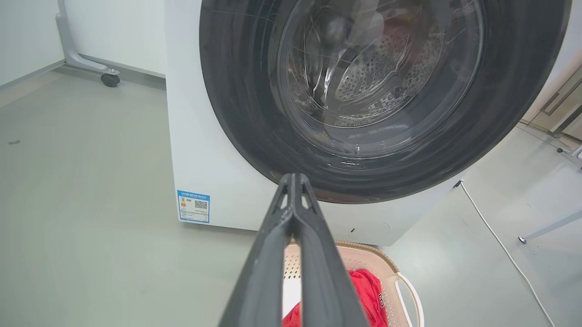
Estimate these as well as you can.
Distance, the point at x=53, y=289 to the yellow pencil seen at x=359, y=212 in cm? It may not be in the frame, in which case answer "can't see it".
can't see it
Which one is more in the foreground, the point at x=81, y=293 or the point at x=513, y=121?
point at x=513, y=121
I'd like the distance from the camera to the point at x=319, y=90. Give it in cm.
35.4
